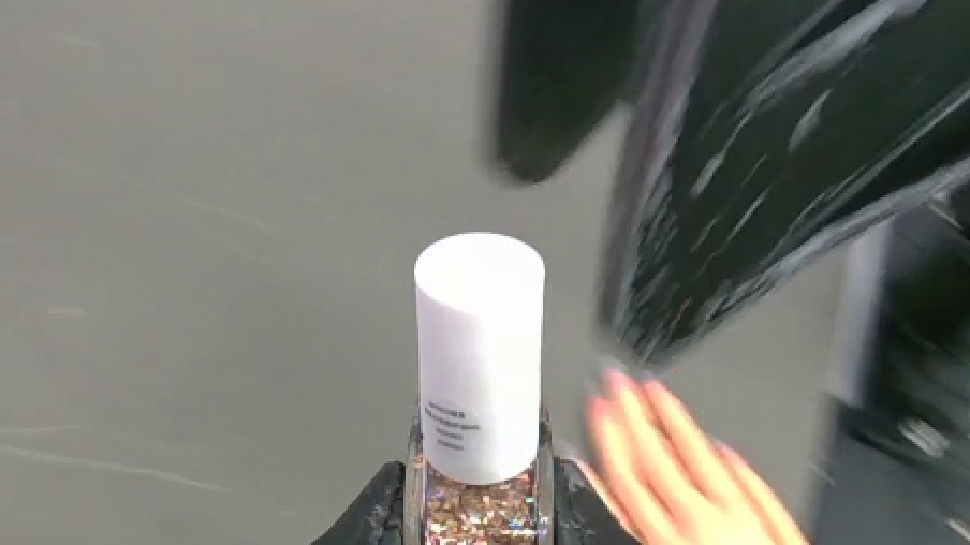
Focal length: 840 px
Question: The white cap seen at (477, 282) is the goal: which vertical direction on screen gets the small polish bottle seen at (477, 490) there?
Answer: up

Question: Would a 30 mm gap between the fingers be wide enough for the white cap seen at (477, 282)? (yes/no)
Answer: yes

